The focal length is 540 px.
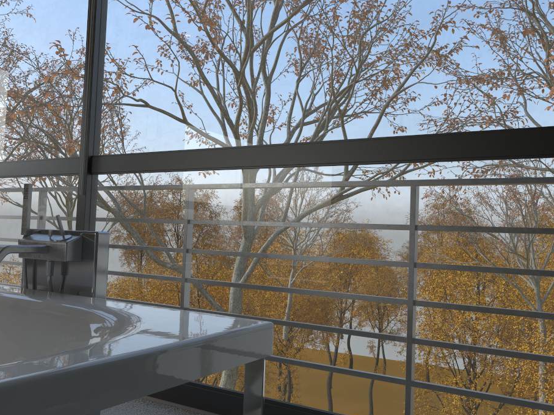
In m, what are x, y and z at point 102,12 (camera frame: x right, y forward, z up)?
(-1.98, 6.13, 2.22)

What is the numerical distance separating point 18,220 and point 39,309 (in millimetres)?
3338

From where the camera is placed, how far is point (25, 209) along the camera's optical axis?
1.97 metres

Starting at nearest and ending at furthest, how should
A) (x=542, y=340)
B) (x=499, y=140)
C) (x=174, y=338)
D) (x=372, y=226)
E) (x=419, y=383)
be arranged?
(x=174, y=338)
(x=499, y=140)
(x=419, y=383)
(x=372, y=226)
(x=542, y=340)

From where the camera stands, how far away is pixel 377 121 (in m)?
13.0

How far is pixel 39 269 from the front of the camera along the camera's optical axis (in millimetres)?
1955

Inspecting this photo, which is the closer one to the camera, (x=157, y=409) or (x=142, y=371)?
(x=142, y=371)

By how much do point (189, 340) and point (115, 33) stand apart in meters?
3.87

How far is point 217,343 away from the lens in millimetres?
1177

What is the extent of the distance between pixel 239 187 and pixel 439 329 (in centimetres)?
4870

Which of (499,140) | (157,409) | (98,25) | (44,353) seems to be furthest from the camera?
(98,25)

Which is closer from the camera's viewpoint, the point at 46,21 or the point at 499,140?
the point at 499,140

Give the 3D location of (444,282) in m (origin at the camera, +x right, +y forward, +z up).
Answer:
(15.74, 51.13, -7.09)

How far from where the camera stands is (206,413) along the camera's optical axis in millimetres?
2172

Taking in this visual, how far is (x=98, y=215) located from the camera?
13.6ft

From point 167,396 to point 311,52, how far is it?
15.6m

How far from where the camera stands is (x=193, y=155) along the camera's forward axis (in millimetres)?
2317

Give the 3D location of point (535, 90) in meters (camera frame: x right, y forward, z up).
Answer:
(1.61, 3.39, 0.73)

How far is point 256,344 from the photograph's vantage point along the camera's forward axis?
4.31ft

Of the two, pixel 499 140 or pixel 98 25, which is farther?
pixel 98 25

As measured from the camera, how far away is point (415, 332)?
4.73m

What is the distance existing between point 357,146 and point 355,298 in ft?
10.2

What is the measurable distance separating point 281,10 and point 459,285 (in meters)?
47.9
